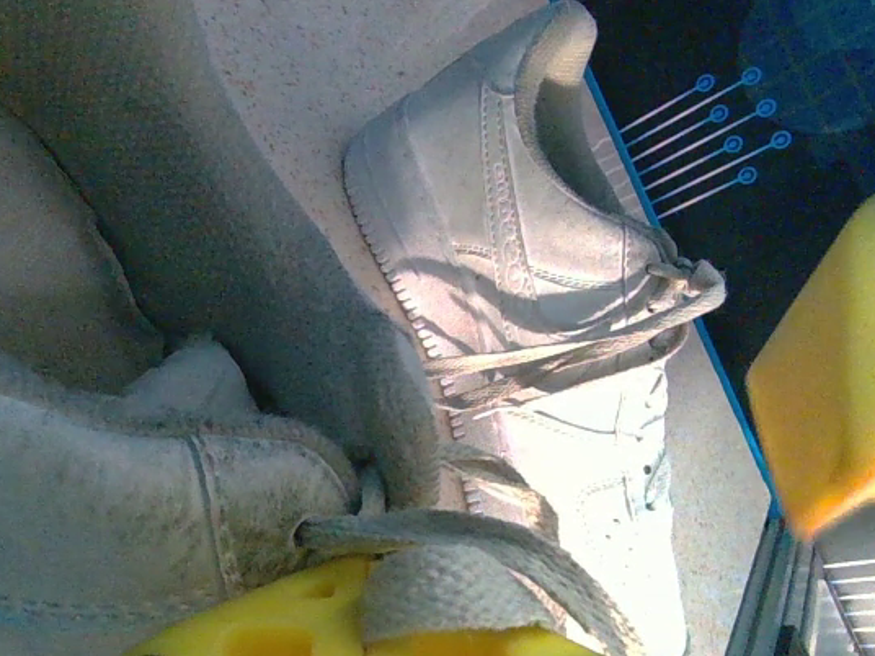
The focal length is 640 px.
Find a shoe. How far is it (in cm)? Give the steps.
Position in the image: (550, 307)
Endpoints: (449, 417), (722, 281)
Span in the image = sqrt((722 - 449)^2 + (417 - 281)^2) = 305 px
True span: about 11.2 cm
Distance from the camera = focal length * true span / span in the image = 640 * 11.2 / 305 = 23.5 cm
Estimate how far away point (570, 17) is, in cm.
24.0
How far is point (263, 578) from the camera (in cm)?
7.9
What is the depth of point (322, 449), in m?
0.083
